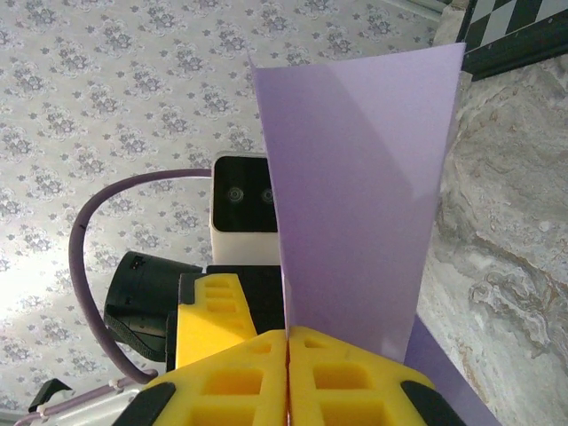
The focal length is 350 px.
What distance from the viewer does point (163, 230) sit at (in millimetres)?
658

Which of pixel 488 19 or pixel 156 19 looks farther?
pixel 156 19

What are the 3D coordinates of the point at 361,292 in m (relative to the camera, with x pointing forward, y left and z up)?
(0.099, -0.022, -0.023)

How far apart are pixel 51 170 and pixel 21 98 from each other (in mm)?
132

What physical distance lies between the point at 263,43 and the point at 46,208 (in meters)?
0.502

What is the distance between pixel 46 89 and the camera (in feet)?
1.974

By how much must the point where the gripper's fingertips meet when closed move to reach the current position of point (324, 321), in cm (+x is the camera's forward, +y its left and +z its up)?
(0.8, -1.0, 0.4)

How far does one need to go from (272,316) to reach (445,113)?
0.447 feet

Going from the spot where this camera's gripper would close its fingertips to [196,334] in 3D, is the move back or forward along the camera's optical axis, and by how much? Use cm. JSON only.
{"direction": "forward", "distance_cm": 2.4}

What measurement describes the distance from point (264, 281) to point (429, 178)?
0.387 feet

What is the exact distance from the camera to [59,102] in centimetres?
60.8

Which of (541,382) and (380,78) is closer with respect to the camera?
(380,78)

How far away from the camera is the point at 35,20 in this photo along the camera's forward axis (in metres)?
0.586

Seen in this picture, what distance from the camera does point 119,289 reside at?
0.235 metres

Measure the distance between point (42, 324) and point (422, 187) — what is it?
0.776 m

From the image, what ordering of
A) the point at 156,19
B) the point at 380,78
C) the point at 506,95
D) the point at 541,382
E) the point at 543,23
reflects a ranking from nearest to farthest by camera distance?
1. the point at 380,78
2. the point at 541,382
3. the point at 543,23
4. the point at 506,95
5. the point at 156,19

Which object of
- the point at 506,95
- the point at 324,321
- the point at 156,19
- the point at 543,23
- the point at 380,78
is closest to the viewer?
the point at 380,78

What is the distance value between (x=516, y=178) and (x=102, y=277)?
2.225ft

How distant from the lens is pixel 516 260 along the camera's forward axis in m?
0.335

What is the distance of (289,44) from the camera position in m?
0.641

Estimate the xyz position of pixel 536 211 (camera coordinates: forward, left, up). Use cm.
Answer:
(32.6, -23.9, 0.2)

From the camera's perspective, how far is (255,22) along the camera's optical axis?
2.067ft

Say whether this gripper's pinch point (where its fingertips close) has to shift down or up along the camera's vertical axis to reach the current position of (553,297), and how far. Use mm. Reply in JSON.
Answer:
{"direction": "down", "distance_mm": 36}

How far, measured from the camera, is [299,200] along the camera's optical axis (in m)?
0.090

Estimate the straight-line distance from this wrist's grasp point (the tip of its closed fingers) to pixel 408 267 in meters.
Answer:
0.039

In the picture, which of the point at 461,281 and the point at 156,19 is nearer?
the point at 461,281

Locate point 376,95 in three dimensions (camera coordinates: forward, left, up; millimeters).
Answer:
(82, -22, 28)
